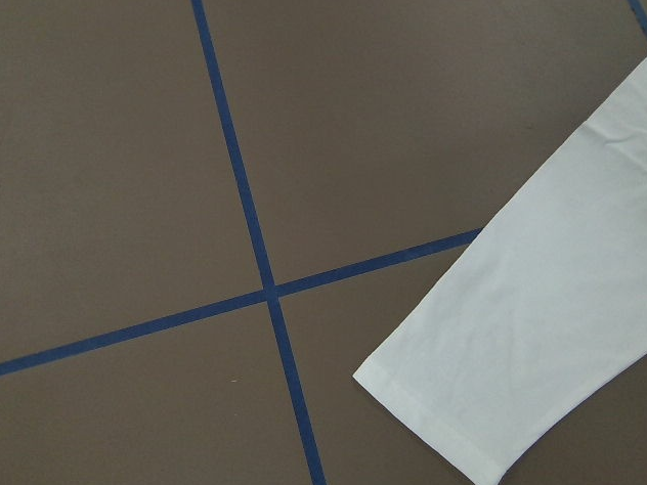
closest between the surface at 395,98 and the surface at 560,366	The surface at 560,366
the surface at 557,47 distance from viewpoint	43.9 cm
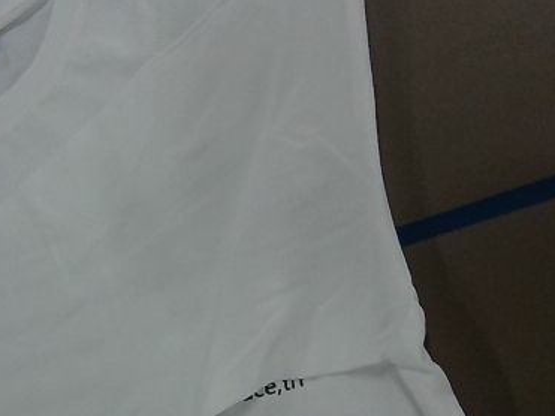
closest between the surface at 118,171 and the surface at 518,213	The surface at 518,213
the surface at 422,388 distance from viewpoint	30.5 cm
